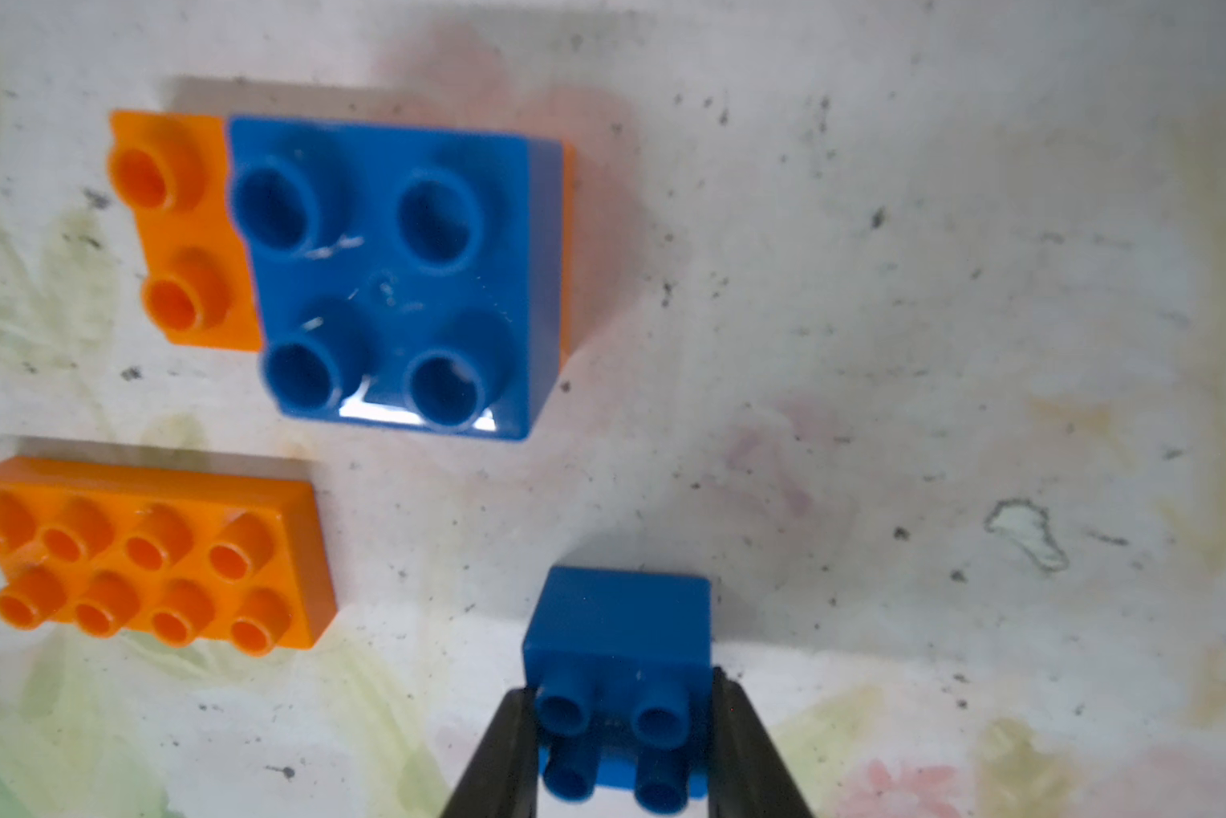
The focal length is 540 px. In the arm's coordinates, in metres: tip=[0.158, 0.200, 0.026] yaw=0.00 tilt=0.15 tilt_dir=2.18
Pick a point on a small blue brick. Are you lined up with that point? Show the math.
Small blue brick: at (619, 669)
Spot straight below the gripper: (617, 716)
Gap right in the image ≈ 0.001 m
Gap up in the image ≈ 0.014 m
Image right, in the arm's axes = (cos(yaw), sin(yaw)) = (cos(0.00), sin(0.00)) = (1.000, 0.000)
Image up, in the arm's axes = (-sin(yaw), cos(yaw)) = (0.000, 1.000)
Move = gap right · image right + gap up · image up = 0.001 · (1.000, 0.000) + 0.014 · (0.000, 1.000) = (0.001, 0.014) m
New position = tip + move = (0.158, 0.200) + (0.001, 0.014) = (0.159, 0.214) m
Distance to move = √(0.001² + 0.014²) = 0.014 m
Lined up (within 0.02 m)? 0.014 < 0.02, so yes
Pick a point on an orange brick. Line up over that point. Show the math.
Orange brick: at (173, 228)
Spot straight below the gripper: (617, 716)
Gap right in the image ≈ -0.066 m
Gap up in the image ≈ 0.076 m
Image right, in the arm's axes = (cos(yaw), sin(yaw)) = (cos(0.00), sin(0.00)) = (1.000, 0.000)
Image up, in the arm's axes = (-sin(yaw), cos(yaw)) = (0.000, 1.000)
Move = gap right · image right + gap up · image up = -0.066 · (1.000, 0.000) + 0.076 · (0.000, 1.000) = (-0.066, 0.076) m
New position = tip + move = (0.158, 0.200) + (-0.066, 0.076) = (0.092, 0.276) m
Distance to move = √((-0.066)² + 0.076²) = 0.101 m
Already lined up (within 0.02 m)? 0.101 ≥ 0.02, so no
